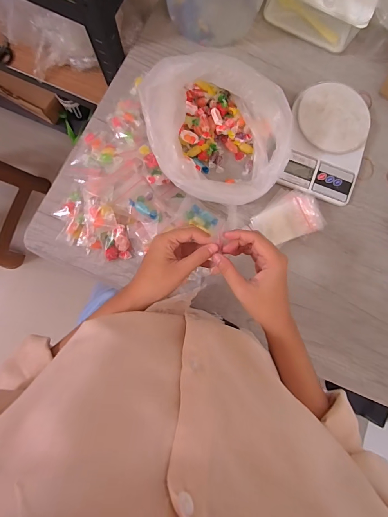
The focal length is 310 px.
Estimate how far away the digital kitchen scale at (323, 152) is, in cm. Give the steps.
Endpoints: (340, 83), (311, 194)
Actual size ≈ 20.8 cm
Apparent size = √((340 − 311)² + (194 − 83)²) = 115 px
Distance from the camera = focal length × actual size / apparent size = 310 × 20.8 / 115 = 56.1 cm
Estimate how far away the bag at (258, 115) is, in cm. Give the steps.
Endpoints: (145, 124), (293, 124)
Actual size ≈ 22.9 cm
Apparent size = 293 − 145 = 148 px
Distance from the camera = focal length × actual size / apparent size = 310 × 22.9 / 148 = 48.0 cm
